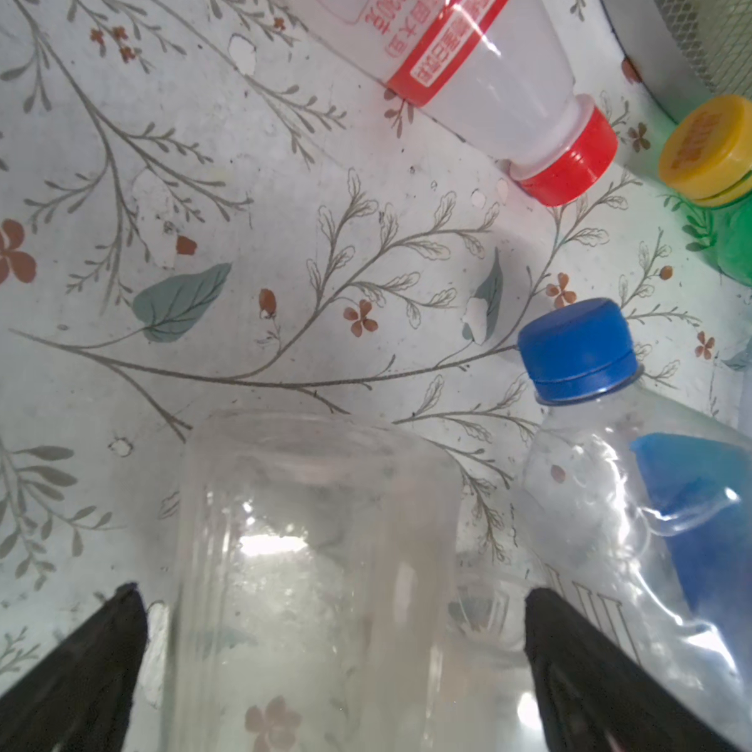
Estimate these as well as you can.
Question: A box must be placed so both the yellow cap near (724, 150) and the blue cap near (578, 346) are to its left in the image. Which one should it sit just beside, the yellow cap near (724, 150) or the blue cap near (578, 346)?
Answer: the yellow cap

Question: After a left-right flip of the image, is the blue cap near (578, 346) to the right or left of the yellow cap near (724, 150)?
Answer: right

